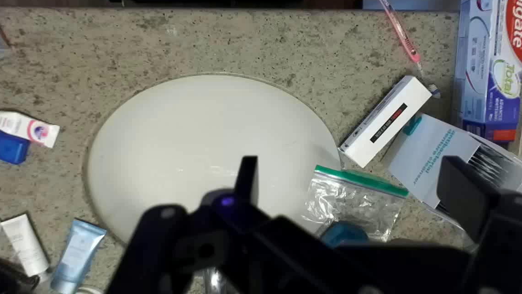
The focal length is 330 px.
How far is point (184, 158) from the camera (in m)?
0.550
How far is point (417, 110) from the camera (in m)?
0.523
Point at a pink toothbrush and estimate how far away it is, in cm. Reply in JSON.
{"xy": [400, 31], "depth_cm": 52.8}
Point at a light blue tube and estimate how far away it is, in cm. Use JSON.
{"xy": [78, 255], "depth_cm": 53.8}
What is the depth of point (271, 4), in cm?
124.6
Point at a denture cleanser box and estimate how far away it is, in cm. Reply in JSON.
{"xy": [430, 152], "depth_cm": 46.1}
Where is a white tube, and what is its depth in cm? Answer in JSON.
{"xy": [26, 244], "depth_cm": 52.7}
